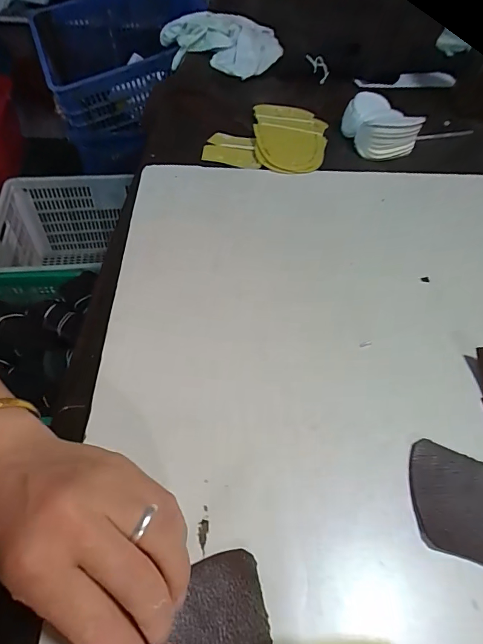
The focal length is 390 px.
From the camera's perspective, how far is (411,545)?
0.808 ft

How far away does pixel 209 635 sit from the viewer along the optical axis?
0.687 feet

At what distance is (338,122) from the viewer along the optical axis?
0.628 meters

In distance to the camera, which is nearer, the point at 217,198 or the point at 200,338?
the point at 200,338

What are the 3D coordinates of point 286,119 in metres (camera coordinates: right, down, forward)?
(0.070, -0.313, 0.608)

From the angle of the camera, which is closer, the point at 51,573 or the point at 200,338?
the point at 51,573

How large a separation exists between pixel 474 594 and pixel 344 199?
0.406 m

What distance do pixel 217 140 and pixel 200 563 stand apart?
53.0 cm

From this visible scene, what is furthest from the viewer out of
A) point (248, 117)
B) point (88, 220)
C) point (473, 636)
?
point (88, 220)

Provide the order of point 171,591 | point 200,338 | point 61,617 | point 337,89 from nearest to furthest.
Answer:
point 61,617 → point 171,591 → point 200,338 → point 337,89

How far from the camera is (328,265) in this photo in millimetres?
450

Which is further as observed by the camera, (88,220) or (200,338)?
(88,220)

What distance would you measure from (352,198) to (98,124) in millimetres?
1357

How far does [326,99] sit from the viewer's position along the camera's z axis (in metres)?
0.790

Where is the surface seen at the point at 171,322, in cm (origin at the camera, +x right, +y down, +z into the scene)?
(-6.8, 0.0, 37.3)

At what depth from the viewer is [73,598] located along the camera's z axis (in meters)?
0.162

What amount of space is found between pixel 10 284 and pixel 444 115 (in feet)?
3.509

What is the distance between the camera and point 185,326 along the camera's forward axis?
14.82 inches

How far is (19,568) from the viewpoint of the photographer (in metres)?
0.160

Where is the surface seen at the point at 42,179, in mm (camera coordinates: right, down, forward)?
(-647, -460, 1254)

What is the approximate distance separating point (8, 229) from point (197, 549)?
4.044ft

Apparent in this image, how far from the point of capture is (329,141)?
0.585 metres

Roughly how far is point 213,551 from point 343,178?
0.459m
